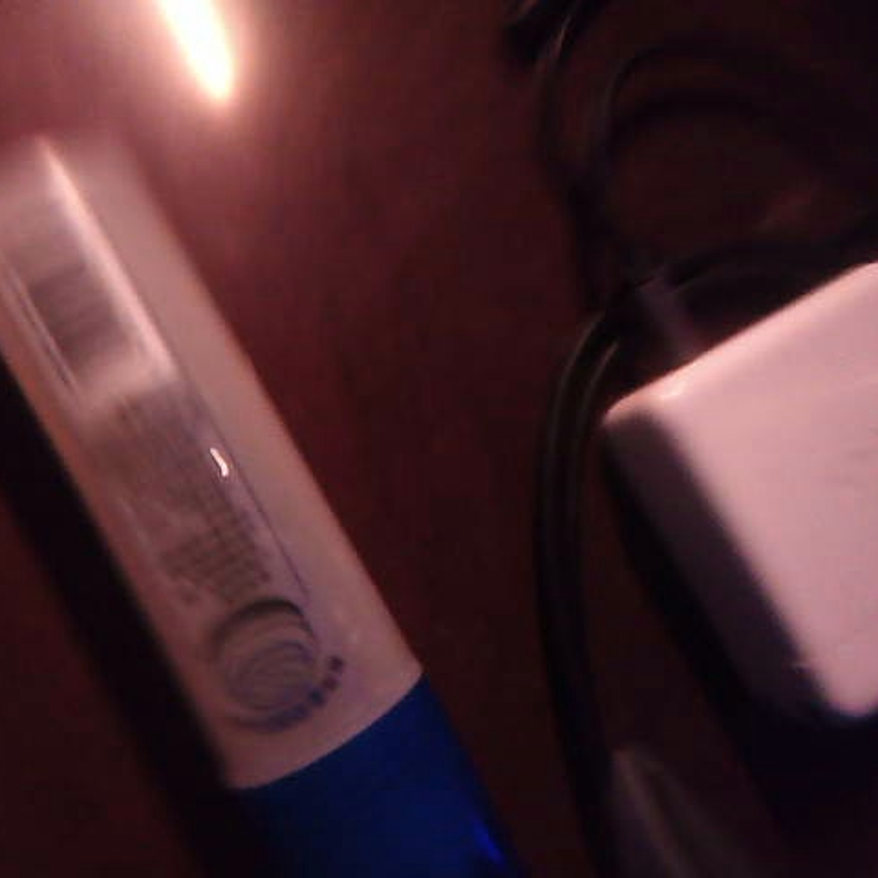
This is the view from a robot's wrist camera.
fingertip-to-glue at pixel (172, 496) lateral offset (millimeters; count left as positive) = +26
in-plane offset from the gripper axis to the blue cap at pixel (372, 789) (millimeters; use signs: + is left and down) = [-7, +36]
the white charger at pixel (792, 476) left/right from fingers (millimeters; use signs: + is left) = -92
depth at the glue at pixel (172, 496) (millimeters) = 134
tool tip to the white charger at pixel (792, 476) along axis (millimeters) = 83
